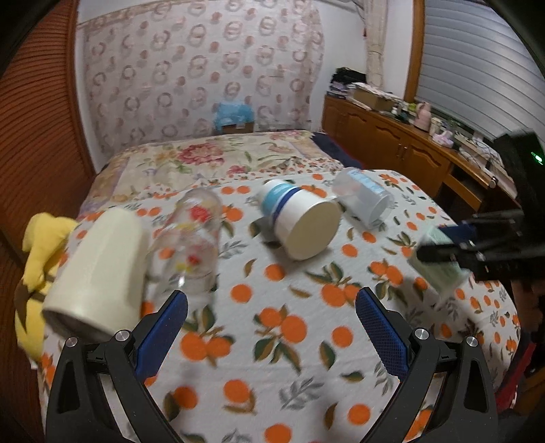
Q: The spot at <120, 127>: less than 270cm from camera?
A: yes
Q: The orange-print cloth at <272, 327>: less than 7.7cm from camera?
A: no
Q: The spot at <389, 78>: less than 91cm from camera?
A: no
Q: The wooden sideboard at <408, 150>: less than 51cm from camera?
A: no
Q: The spot at <306, 115>: less than 100cm from camera?
A: no
Q: The cream cup at <98, 269>: less than 20cm from camera?
A: yes
Q: The spot at <401, 207> closer than the bed at <211, 159>?
A: yes
